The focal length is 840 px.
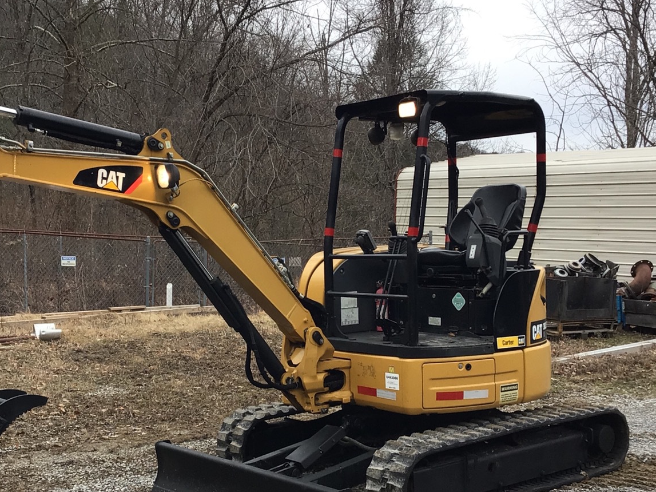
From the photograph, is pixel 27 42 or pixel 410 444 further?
pixel 27 42

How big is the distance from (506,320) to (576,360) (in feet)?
21.0

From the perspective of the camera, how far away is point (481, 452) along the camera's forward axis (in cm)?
585

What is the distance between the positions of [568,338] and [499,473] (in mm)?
8703

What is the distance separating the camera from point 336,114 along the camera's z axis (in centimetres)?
611

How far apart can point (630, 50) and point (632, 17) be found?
3.60 feet

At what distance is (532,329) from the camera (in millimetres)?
6261

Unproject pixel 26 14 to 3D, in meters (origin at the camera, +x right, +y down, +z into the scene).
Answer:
(-7.45, -5.71, 20.72)

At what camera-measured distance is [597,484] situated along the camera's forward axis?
6402 mm

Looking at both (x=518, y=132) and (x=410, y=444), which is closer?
(x=410, y=444)

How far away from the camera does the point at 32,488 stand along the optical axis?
605 centimetres

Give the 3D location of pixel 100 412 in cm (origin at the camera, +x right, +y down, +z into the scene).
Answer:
(-241, 176, 869)

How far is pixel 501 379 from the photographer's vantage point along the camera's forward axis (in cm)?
597

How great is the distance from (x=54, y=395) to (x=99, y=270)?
27.5ft

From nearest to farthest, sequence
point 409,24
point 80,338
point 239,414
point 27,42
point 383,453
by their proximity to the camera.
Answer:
point 383,453
point 239,414
point 80,338
point 27,42
point 409,24

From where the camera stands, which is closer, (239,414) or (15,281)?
(239,414)

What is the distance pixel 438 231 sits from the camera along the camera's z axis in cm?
1883

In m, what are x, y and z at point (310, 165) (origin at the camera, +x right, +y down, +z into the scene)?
(-0.46, -2.10, 22.19)

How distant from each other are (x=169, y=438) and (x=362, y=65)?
1843cm

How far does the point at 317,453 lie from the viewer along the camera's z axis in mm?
5723

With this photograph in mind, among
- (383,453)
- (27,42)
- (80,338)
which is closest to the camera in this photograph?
(383,453)

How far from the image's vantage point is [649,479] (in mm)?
6533

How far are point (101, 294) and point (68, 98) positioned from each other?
4.88 m
